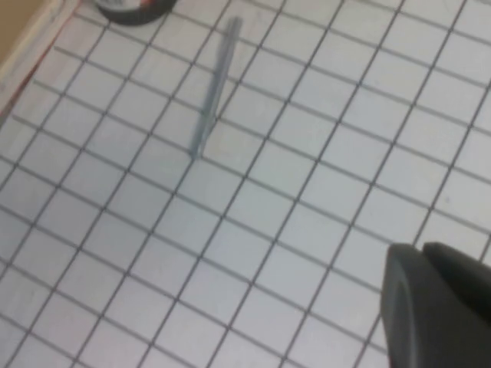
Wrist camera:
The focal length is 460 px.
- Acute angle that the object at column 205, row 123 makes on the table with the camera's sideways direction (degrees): 75 degrees
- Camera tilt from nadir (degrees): 17 degrees
